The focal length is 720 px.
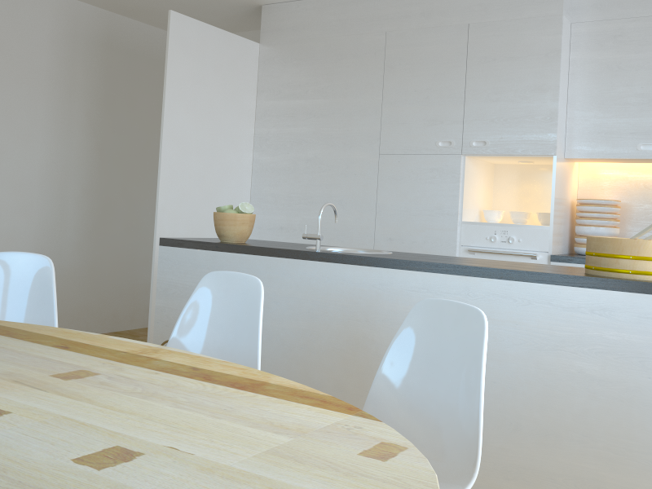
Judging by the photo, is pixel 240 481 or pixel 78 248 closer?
pixel 240 481

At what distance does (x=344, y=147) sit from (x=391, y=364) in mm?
3234

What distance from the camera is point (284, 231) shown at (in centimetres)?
536

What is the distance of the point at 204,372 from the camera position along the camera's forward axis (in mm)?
1694

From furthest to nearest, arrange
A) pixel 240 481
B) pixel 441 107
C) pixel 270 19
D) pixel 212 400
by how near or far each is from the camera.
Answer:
pixel 270 19, pixel 441 107, pixel 212 400, pixel 240 481

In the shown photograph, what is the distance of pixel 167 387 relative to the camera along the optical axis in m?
1.54

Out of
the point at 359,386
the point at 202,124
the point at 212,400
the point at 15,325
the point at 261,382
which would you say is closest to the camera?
the point at 212,400

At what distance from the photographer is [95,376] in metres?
1.60

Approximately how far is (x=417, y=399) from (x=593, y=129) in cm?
302

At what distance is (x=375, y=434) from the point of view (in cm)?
129

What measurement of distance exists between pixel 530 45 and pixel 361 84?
1.20 meters

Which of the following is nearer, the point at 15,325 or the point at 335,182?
the point at 15,325

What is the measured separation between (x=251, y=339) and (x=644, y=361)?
50.5 inches

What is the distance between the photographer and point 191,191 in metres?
4.98

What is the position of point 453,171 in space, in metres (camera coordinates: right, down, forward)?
(0.83, -0.47, 4.65)

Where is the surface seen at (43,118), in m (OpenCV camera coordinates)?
(-2.16, -0.97, 5.49)

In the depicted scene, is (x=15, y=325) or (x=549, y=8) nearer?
(x=15, y=325)

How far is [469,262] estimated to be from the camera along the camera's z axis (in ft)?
9.56

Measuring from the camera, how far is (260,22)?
19.7 ft

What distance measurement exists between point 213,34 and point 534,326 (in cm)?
340

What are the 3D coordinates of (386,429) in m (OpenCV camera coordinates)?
(0.11, 0.33, 1.33)

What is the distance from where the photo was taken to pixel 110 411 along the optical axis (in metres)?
1.34

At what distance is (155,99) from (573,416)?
16.3 ft
